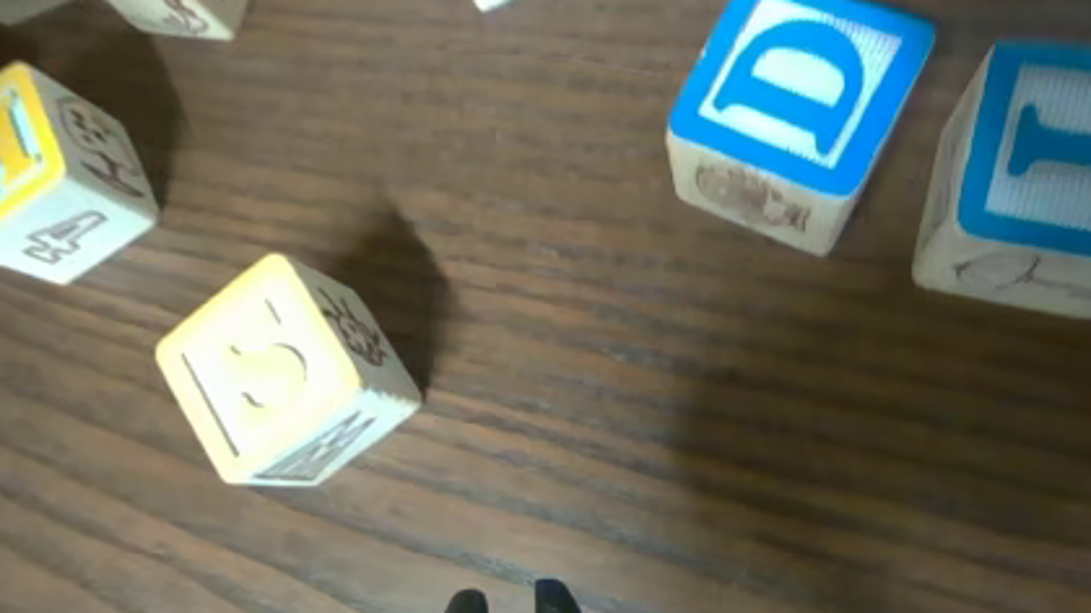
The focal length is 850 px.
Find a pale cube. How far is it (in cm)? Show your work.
Position in the image: (811, 61)
Endpoints: (699, 59), (881, 148)
Span in pixels = √((881 - 699)² + (148 - 59)²) = 203 px
Physical span ≈ 3.1 cm
Depth = focal length × physical span / span in pixels = 850 × 3.1 / 203 = 13.0 cm
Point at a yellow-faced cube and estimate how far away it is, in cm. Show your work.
Position in the image: (284, 372)
Endpoints: (221, 293), (344, 460)
Span in pixels = √((344 - 221)² + (460 - 293)²) = 207 px
Physical span ≈ 3.8 cm
Depth = focal length × physical span / span in pixels = 850 × 3.8 / 207 = 15.6 cm
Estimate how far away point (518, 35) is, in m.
0.175
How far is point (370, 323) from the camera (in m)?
0.168
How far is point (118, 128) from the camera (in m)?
0.193
